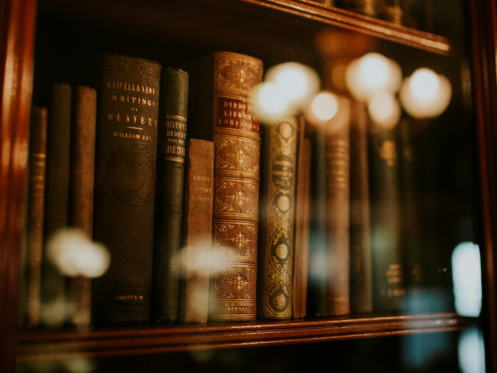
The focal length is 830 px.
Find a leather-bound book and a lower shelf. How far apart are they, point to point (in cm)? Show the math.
Leather-bound book: at (126, 187), depth ≈ 64.2 cm
Lower shelf: at (223, 334), depth ≈ 64.9 cm
Gap across the image ≈ 13.7 cm
Depth gap = 64.9 - 64.2 = 0.7 cm
Distance = √(gap across the image² + depth gap²) = √(13.7² + 0.7²) = 13.7 cm
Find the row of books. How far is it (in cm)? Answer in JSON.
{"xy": [206, 203], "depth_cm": 67.9}
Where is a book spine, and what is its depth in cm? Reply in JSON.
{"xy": [235, 188], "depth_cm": 69.4}
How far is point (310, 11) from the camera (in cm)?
72.7
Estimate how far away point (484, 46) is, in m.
0.767
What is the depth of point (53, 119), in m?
0.615
